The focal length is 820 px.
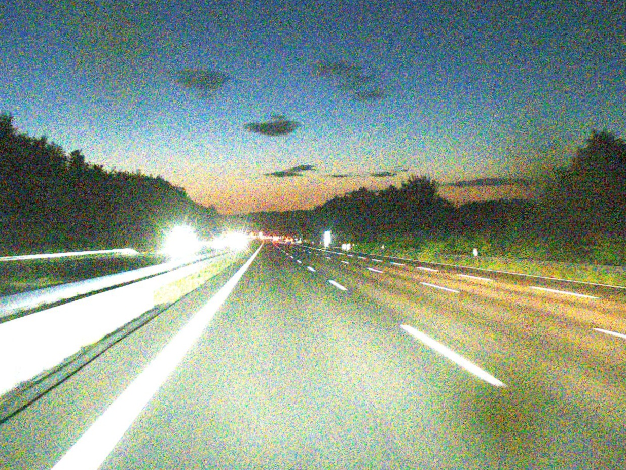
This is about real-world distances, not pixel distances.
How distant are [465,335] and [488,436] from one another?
759cm

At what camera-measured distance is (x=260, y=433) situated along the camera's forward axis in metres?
6.62

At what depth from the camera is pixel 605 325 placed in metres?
16.4

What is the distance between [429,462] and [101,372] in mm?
4813

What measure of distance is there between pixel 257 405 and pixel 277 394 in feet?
1.94

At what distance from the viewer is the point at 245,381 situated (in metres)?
9.11

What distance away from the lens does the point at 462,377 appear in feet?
31.6

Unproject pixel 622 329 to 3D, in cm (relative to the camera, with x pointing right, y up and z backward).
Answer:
(588, -170, -1576)

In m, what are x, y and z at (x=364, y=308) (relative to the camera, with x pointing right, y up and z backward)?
(1.21, -1.65, -19.21)

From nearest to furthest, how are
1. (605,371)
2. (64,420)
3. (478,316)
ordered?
(64,420) < (605,371) < (478,316)

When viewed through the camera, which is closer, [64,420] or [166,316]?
[64,420]

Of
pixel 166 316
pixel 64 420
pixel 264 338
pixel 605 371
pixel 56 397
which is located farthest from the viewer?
pixel 166 316

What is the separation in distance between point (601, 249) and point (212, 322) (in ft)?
104

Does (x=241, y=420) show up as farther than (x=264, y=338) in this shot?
No

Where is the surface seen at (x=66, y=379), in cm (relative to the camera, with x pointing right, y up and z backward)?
(-284, -159, -931)

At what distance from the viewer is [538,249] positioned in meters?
52.8

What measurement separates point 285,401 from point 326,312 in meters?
10.3

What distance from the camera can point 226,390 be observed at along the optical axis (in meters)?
8.60

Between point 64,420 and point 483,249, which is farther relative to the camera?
point 483,249

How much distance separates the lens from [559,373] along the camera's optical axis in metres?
10.1

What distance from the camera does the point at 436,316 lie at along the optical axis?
17877 mm

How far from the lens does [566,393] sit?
8.87 meters

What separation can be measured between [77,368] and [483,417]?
5.24 m
